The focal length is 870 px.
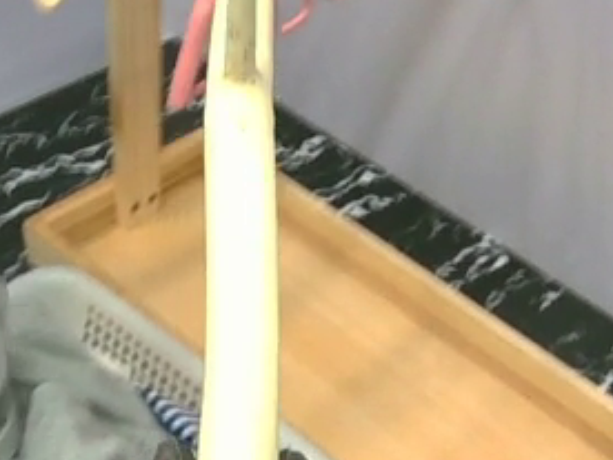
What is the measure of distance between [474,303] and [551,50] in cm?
24.2

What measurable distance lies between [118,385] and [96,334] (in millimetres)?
157

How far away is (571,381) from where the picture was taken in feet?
2.442

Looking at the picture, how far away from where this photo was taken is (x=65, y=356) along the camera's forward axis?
1.768 feet

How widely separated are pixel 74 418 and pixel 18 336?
0.122 m

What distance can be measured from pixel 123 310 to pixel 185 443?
0.143 m

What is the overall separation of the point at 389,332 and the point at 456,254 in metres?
0.145

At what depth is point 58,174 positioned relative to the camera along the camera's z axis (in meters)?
0.932

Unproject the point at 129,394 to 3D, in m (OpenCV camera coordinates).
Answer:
(-0.111, 0.103, 0.532)

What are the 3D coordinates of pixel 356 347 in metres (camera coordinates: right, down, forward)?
(0.045, 0.108, 0.795)

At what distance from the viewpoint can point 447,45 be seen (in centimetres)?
87.6

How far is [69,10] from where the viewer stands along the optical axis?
108.6 cm

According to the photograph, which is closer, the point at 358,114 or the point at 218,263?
the point at 218,263

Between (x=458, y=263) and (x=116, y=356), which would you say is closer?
(x=116, y=356)

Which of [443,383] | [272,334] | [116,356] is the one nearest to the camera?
[272,334]

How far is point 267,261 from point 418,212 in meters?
0.828

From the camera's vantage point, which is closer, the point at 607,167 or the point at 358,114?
the point at 607,167

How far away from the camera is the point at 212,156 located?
0.502 ft

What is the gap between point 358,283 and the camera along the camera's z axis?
0.856 m

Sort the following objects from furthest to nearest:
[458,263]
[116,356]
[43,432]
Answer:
[458,263]
[116,356]
[43,432]

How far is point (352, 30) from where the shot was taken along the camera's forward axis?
95.1cm

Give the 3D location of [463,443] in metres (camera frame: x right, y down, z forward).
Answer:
(0.133, 0.181, 0.730)

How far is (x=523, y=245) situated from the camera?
92.1 centimetres
